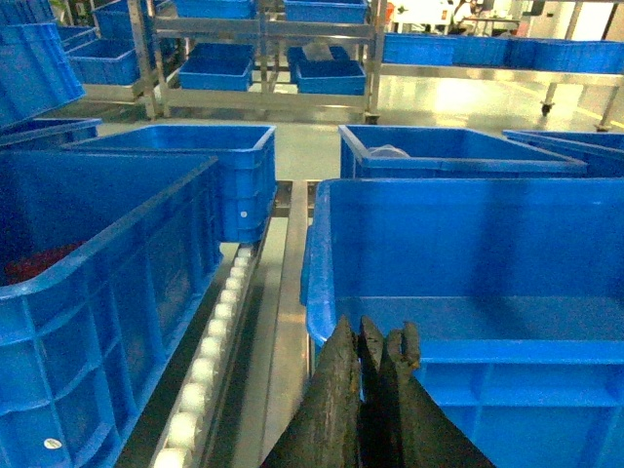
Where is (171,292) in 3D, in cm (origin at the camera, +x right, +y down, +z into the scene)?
(-15.5, 5.2, 40.4)

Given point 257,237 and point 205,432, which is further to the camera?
point 257,237

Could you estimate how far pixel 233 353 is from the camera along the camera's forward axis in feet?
1.505

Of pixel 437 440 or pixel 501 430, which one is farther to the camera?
pixel 501 430

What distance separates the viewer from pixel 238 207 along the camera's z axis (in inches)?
25.07

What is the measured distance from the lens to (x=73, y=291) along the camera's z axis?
0.228 metres

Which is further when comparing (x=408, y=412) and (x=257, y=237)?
(x=257, y=237)

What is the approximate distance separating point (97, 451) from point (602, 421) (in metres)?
0.301

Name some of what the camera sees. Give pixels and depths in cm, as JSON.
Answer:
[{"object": "roller conveyor", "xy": [210, 361], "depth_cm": 40.0}]

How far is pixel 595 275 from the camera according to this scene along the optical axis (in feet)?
1.650

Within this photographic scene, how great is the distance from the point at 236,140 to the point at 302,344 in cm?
71.6

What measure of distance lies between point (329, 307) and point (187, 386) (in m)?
0.224

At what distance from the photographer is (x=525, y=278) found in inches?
19.97

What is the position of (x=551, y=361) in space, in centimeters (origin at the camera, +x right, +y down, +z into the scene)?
(9.6, 5.0, 16.3)

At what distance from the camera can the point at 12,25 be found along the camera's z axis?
746 millimetres

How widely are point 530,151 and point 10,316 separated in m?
0.803

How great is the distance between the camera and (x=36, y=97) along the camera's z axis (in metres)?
0.785

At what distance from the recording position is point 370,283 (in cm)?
50.5
